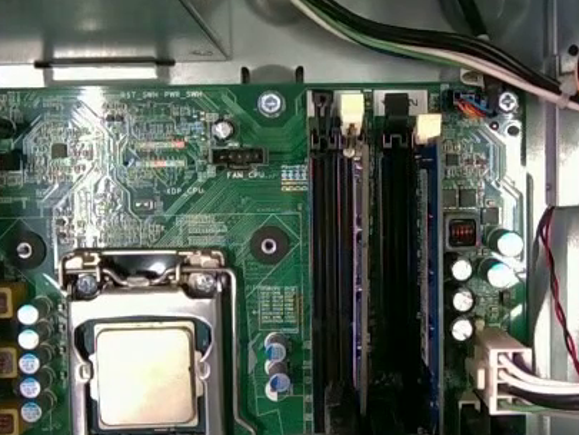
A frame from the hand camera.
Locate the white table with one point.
I don't see any white table in this image.
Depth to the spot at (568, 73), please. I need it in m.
0.166 m
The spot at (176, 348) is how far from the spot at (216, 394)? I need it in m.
0.019 m
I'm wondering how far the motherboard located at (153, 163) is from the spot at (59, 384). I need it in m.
0.074 m
